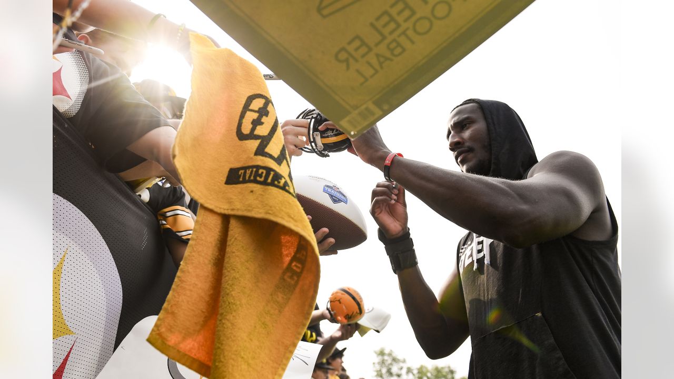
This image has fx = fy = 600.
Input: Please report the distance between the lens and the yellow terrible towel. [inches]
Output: It's 33.4in away.
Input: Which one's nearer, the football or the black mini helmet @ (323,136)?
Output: The black mini helmet sits closer.
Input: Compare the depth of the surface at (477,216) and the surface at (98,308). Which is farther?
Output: The surface at (477,216) is further away.
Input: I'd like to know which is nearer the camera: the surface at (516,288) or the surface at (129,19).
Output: Closer: the surface at (129,19)
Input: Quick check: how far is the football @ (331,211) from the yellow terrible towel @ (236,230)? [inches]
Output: Approximately 23.0in.
